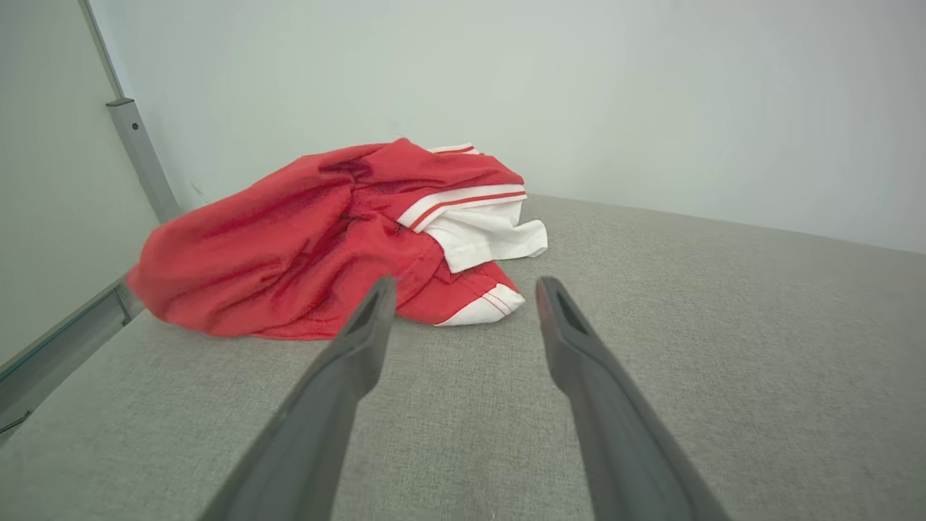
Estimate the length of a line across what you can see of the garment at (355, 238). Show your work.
Physical size ≈ 29.0 cm
Endpoints: (139, 260), (541, 221)
Size in pixels = √((541 - 139)² + (260 - 221)²) = 404 px
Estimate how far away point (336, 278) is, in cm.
23.9
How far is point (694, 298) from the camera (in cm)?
28.4
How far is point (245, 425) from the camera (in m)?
0.195
